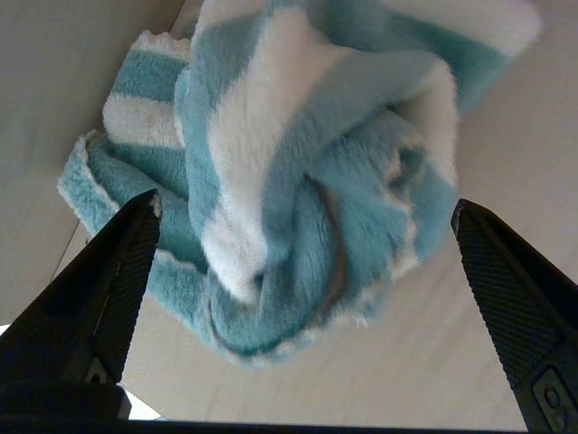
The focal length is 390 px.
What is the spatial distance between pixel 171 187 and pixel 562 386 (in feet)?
0.569

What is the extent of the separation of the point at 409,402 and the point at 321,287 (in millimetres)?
124

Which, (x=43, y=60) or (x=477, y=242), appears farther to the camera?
(x=43, y=60)

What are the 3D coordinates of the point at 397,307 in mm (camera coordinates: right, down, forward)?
(62, 52, 227)

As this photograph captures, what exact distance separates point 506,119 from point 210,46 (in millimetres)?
175

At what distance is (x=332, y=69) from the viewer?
5.00 inches

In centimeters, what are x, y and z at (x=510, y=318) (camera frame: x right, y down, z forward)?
(5.3, 2.4, 9.6)

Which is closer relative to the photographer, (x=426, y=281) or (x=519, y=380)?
(x=519, y=380)

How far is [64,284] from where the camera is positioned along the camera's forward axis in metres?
0.080

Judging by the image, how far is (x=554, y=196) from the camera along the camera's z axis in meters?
0.215

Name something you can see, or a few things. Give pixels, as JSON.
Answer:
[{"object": "cloth", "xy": [295, 181]}]

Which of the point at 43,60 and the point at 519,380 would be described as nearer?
the point at 519,380

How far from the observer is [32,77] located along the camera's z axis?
0.636ft

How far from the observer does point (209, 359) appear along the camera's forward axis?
0.248m

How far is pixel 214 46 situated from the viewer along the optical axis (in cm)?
12.6

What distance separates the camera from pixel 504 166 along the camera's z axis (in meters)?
0.221

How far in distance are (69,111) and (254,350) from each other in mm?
177

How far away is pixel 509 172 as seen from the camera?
22.0 cm
